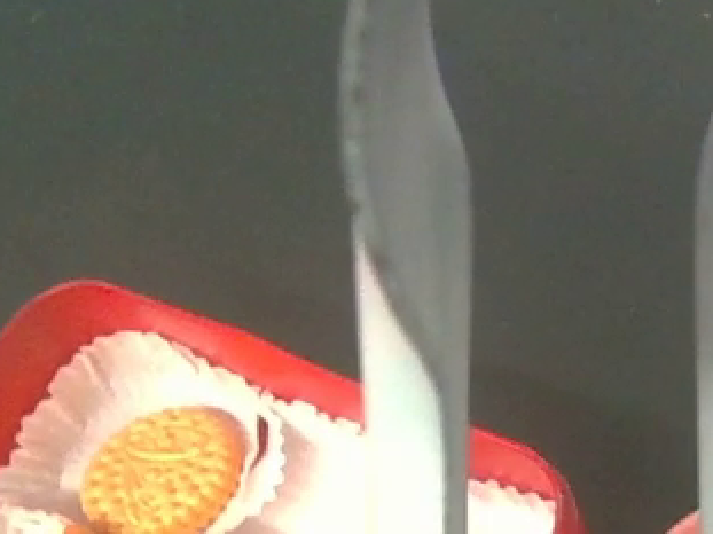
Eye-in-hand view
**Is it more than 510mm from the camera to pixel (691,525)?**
No

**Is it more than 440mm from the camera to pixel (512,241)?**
No

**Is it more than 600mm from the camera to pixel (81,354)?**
No

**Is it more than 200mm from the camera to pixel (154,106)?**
Yes

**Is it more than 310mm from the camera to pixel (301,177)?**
Yes

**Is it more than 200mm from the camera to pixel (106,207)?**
Yes

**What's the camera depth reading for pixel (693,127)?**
~354mm

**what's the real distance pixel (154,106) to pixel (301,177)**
~92mm

